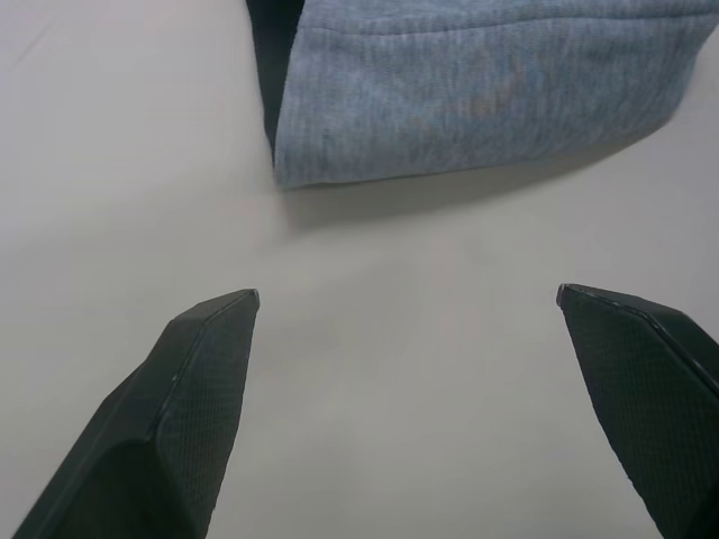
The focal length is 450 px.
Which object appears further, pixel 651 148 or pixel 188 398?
pixel 651 148

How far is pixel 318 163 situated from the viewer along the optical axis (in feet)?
0.516

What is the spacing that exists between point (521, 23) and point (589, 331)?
120 millimetres

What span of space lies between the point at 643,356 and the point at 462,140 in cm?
11.3

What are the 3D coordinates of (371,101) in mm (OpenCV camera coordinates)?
(4, -59, 155)

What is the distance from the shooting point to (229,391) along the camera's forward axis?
81 millimetres

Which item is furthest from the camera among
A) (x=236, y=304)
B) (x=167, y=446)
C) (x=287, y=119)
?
(x=287, y=119)

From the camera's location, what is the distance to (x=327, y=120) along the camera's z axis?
153 millimetres

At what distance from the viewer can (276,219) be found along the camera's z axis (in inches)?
6.95

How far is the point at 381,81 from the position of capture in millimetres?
155

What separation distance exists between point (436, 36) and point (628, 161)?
0.106 meters

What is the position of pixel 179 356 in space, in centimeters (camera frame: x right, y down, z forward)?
(-2.7, 1.3, 6.6)

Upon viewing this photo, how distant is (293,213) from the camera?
0.180 metres

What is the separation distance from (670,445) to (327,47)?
0.483 feet

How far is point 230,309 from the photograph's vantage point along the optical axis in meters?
0.085

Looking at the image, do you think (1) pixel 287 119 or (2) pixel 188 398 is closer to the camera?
(2) pixel 188 398

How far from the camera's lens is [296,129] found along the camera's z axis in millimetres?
151

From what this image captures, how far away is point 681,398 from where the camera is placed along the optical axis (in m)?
0.064

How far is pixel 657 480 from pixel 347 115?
0.432 feet

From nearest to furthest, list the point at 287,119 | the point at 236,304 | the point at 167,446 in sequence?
the point at 167,446 < the point at 236,304 < the point at 287,119

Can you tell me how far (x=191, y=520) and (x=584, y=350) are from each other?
3.10 inches

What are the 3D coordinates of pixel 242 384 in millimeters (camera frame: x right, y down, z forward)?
(-24, 23, 90)
